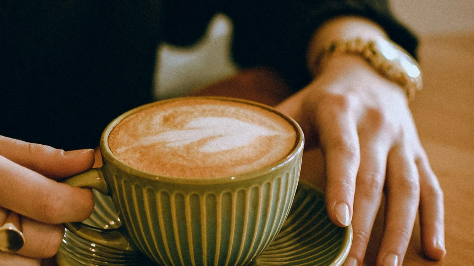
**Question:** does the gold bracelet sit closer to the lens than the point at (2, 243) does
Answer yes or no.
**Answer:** No.

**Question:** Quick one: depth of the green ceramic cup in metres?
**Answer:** ~0.358m.

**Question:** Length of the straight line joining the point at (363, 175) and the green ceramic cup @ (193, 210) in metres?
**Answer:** ~0.129m.

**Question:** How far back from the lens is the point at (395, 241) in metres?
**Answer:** ~0.410m.

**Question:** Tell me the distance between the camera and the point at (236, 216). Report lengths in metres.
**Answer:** ~0.362m.

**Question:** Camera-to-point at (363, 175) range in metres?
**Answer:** ~0.442m.

